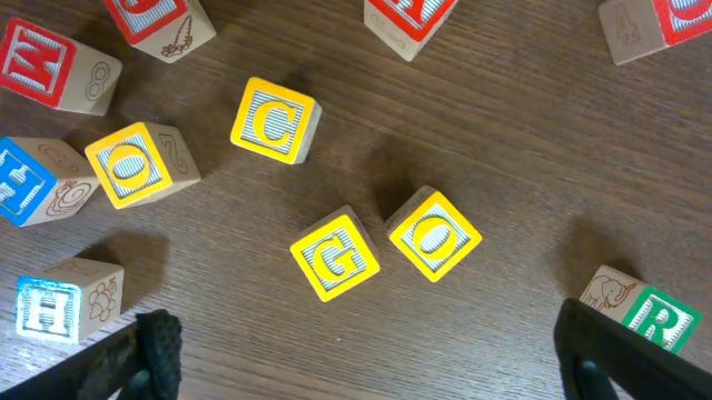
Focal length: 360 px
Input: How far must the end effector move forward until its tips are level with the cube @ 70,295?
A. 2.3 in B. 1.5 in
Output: A
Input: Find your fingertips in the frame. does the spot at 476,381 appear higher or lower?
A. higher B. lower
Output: B
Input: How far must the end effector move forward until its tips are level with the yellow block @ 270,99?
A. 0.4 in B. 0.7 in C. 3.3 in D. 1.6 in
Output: C
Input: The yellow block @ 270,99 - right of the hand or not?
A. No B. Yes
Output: A
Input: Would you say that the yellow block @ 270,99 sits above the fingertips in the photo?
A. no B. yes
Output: B
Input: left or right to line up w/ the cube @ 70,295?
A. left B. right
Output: A
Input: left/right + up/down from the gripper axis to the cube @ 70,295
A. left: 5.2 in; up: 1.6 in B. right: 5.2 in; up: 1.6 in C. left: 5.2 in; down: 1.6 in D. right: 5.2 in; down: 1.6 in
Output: C
